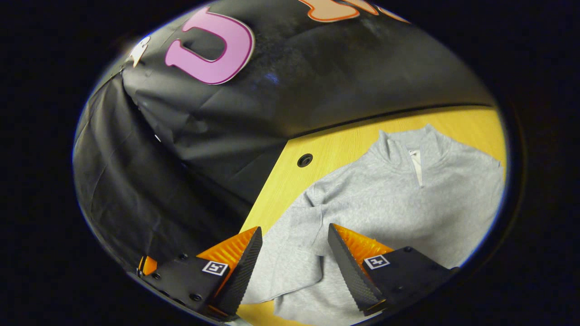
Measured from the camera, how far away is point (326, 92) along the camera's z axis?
0.31 metres

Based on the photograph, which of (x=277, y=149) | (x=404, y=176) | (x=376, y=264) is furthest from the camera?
(x=277, y=149)

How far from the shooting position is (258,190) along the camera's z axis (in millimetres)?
750

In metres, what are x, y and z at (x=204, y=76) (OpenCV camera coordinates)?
(-0.236, -0.282, 0.272)

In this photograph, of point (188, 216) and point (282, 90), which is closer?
point (282, 90)

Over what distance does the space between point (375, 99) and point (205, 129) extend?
20.95 inches

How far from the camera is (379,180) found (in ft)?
0.74

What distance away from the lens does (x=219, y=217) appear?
77.9 centimetres

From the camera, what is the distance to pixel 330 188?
0.934 ft

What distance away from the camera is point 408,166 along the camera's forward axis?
201 millimetres

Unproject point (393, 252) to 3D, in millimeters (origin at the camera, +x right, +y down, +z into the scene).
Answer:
(69, 66, 62)

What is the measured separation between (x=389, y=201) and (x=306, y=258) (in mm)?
175

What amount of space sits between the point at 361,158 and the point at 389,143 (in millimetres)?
73

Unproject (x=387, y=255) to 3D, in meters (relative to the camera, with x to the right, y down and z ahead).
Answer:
(0.064, 0.066, 0.061)

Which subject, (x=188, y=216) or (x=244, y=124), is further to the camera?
(x=188, y=216)

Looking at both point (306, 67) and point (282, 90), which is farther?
point (282, 90)

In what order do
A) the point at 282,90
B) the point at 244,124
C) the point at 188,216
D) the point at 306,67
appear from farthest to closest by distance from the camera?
the point at 188,216
the point at 244,124
the point at 282,90
the point at 306,67

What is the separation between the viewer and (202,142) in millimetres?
484

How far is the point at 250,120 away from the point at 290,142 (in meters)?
0.19

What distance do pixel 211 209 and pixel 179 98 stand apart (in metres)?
0.71

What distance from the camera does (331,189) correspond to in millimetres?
279

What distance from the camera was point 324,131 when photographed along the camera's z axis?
471 mm

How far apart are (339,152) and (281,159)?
21.7 centimetres
